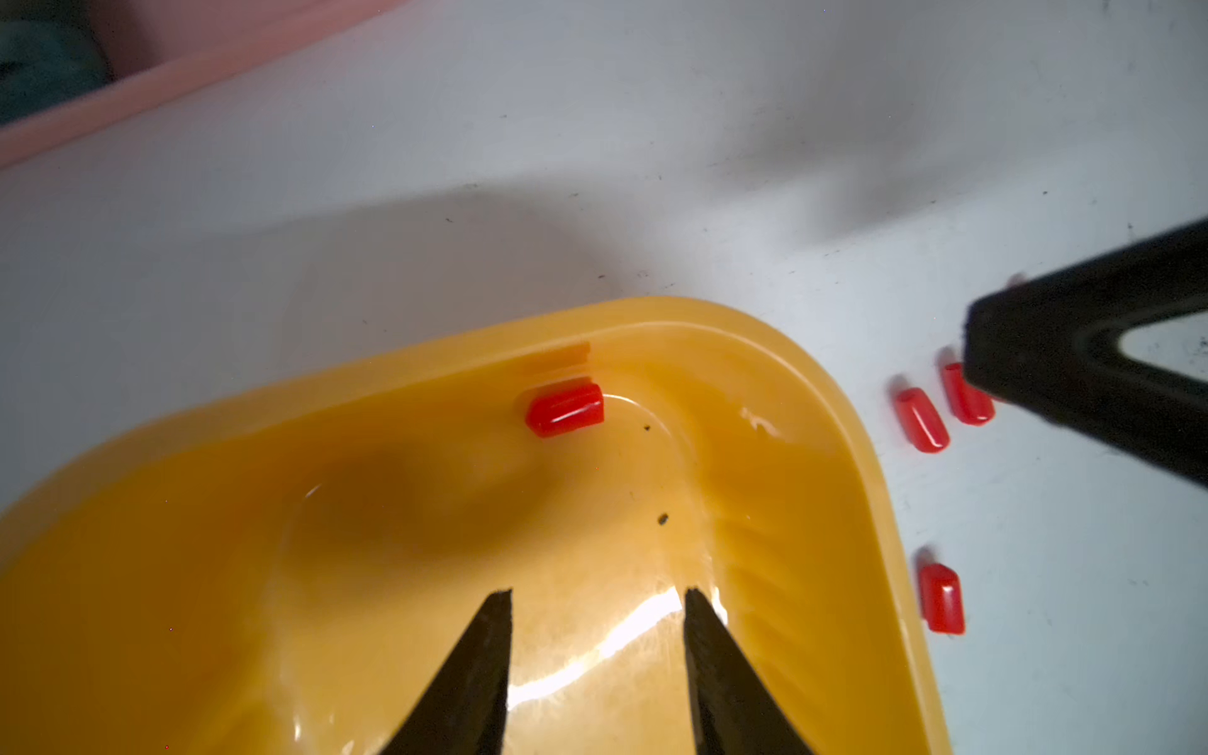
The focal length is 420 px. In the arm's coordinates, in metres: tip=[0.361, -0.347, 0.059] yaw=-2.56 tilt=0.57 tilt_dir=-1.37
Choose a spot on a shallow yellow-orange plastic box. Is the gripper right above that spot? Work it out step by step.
Shallow yellow-orange plastic box: pixel (253, 567)
Going straight down, the gripper lands at: (569, 548)
Offset right in the image ≈ -0.086 m
Offset up in the image ≈ 0.003 m
Image right, in the arm's axes = (cos(yaw), sin(yaw)) = (cos(-2.56), sin(-2.56)) = (-0.836, -0.549)
Image up, in the arm's axes = (-sin(yaw), cos(yaw)) = (0.549, -0.836)
Move = offset right · image right + offset up · image up = -0.086 · (-0.836, -0.549) + 0.003 · (0.549, -0.836) = (0.074, 0.045) m
Goal = tip + move = (0.361, -0.347) + (0.074, 0.045) = (0.435, -0.302) m
Distance to move = √(0.074² + 0.045²) = 0.087 m
Lined up (within 0.02 m)? 0.087 ≥ 0.02, so no
